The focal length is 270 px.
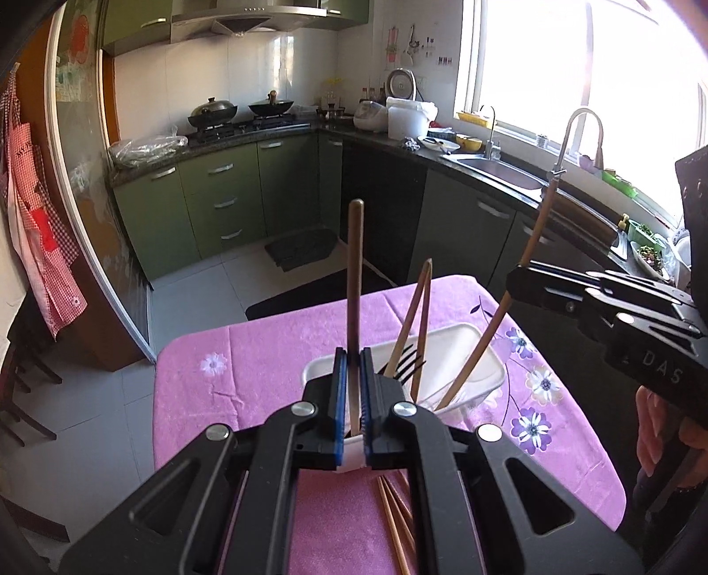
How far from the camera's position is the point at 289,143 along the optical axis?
1.448 m

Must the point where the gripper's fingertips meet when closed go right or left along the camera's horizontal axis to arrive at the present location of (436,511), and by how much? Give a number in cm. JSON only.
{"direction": "right", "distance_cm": 1.9}

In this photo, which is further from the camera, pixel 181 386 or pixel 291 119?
pixel 291 119

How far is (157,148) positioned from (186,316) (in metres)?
0.980

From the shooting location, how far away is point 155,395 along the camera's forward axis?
0.969 feet

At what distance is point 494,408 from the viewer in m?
0.309

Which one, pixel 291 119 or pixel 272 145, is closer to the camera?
pixel 272 145

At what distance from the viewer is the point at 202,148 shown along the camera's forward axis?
3.844 ft

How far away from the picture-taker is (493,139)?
109.4cm

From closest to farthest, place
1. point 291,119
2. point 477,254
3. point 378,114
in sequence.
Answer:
point 477,254 → point 378,114 → point 291,119

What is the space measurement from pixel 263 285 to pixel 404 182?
0.985 metres

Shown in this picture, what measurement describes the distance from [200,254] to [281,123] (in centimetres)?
99.9

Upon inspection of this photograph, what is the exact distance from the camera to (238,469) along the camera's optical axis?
0.063 metres

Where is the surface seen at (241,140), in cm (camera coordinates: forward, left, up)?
(128.1, 61.8, 84.6)

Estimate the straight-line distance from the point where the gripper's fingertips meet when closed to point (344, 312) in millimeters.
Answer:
307

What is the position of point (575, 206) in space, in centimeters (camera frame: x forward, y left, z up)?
(59.1, -68.2, 25.5)

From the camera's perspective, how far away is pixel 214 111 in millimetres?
1181

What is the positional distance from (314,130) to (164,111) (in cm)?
108.1

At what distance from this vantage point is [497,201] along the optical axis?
0.776m

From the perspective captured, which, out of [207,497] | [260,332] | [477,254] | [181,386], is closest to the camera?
[207,497]

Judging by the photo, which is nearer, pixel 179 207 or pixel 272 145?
pixel 179 207

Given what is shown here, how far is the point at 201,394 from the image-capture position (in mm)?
310

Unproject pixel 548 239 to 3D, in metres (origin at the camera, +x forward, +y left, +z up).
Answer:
(0.663, -0.601, 0.156)

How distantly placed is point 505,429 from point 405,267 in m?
1.109

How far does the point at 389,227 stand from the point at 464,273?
18.73 inches

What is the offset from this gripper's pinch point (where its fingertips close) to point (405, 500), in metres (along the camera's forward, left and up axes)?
(0.097, -0.060, -0.195)

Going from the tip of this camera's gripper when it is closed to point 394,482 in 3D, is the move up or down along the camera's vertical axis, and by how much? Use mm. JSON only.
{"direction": "down", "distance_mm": 179}
